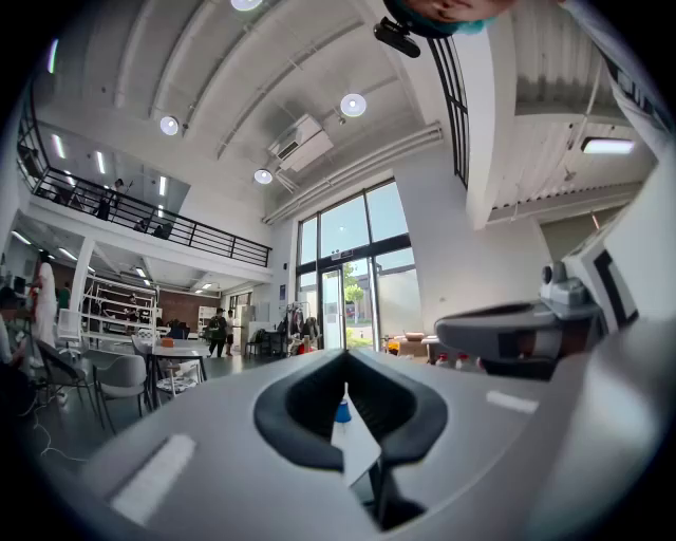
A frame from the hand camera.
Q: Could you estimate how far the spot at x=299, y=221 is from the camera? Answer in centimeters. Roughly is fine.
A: 543 cm
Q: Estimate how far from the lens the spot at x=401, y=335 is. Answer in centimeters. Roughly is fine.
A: 297 cm
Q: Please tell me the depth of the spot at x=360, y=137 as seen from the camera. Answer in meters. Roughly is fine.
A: 3.89 m
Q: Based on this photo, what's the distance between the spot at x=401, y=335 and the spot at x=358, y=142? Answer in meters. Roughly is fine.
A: 5.31 m
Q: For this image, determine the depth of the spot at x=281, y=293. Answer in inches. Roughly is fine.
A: 188 in
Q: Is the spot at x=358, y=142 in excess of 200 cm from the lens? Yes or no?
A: yes
